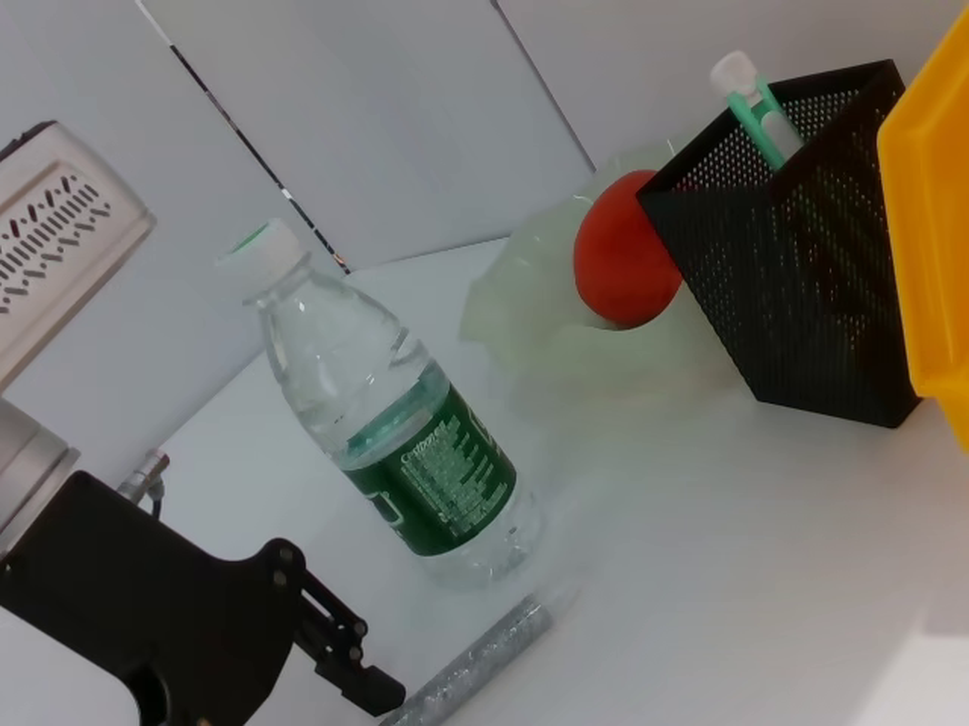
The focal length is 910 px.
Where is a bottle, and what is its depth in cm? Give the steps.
Pixel: (365, 386)
Endpoints: (245, 239), (510, 570)
Span in the image = √((510 − 245)² + (570 − 239)²) = 424 px
True span ≈ 17.7 cm
Depth = focal length × true span ÷ span in the image = 910 × 17.7 ÷ 424 = 38.0 cm
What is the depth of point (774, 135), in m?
0.358
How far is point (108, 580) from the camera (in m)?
0.269
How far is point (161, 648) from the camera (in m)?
0.272
